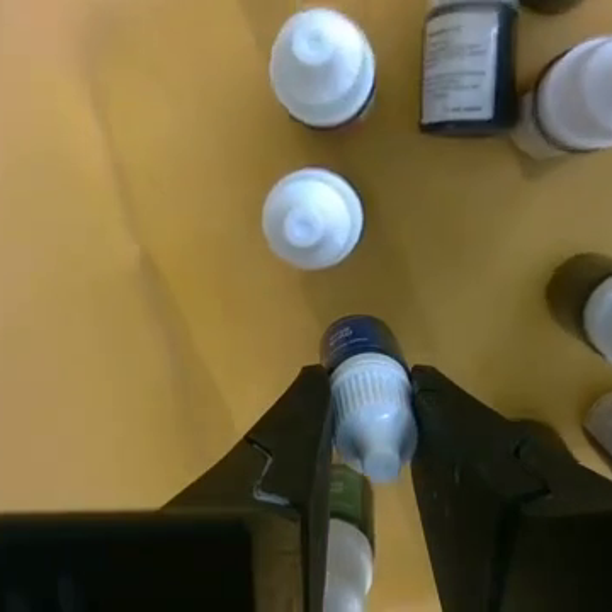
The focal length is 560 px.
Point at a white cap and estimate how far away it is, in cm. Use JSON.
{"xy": [320, 58], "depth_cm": 8.3}
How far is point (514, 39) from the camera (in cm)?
10.4
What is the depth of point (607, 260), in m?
0.122
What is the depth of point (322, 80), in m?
0.085
